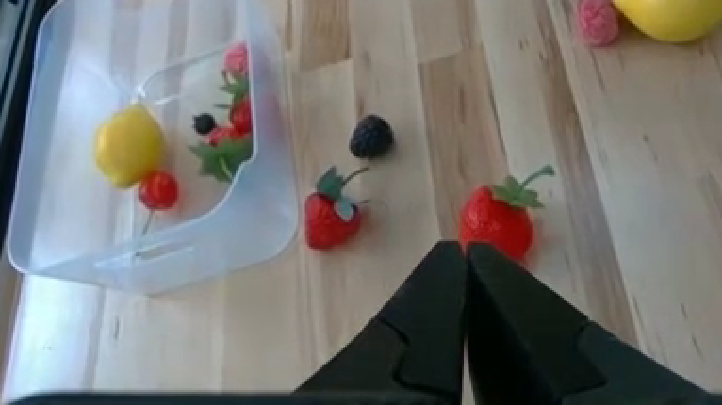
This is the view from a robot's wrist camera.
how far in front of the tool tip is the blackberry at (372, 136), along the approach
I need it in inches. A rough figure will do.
Approximately 9 in
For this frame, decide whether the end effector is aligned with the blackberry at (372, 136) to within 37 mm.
No
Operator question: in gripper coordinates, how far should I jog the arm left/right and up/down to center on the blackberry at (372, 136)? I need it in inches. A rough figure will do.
1 in to the left, 2 in down
